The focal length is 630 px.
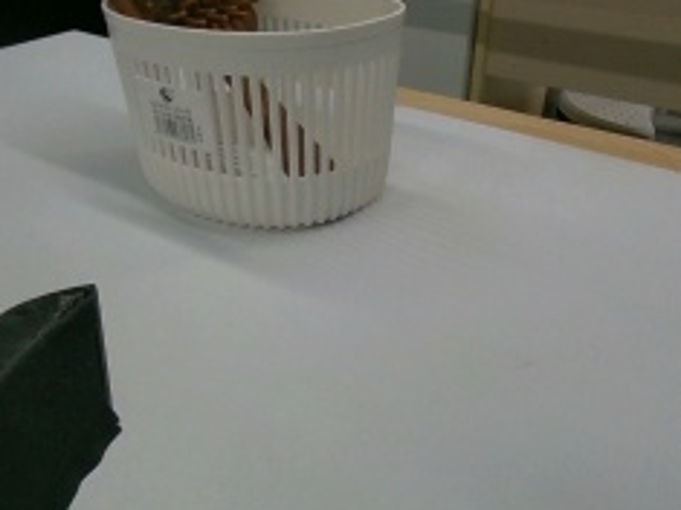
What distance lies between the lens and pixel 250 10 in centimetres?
36.3

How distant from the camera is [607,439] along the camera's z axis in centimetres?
21.4

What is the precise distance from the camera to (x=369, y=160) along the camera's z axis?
0.332 metres

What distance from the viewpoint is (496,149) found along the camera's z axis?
42.4 cm

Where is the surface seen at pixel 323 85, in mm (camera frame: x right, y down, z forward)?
(-8, -77, 290)

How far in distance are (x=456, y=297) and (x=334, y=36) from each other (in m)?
0.127

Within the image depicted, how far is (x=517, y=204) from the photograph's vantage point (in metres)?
0.359

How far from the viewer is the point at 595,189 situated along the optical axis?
0.373 meters

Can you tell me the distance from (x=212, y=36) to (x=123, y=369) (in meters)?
0.145

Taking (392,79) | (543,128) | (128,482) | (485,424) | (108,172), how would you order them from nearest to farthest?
1. (128,482)
2. (485,424)
3. (392,79)
4. (108,172)
5. (543,128)

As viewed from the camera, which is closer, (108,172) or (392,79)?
(392,79)

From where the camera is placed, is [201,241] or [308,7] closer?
[201,241]

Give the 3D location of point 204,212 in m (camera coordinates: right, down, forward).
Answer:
(-0.071, -0.022, 0.331)

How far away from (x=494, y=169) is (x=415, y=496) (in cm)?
25.0

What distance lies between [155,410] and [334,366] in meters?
0.068

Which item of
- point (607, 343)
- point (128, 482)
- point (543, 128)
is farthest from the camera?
point (543, 128)

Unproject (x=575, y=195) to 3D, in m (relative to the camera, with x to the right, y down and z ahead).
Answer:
(0.137, -0.035, 0.368)

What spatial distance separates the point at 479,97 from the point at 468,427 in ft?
4.815

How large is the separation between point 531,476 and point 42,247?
0.829ft

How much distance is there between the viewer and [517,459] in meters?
0.207

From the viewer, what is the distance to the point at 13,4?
108.0cm

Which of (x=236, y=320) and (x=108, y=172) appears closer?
(x=236, y=320)

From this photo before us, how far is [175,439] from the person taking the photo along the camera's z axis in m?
0.213
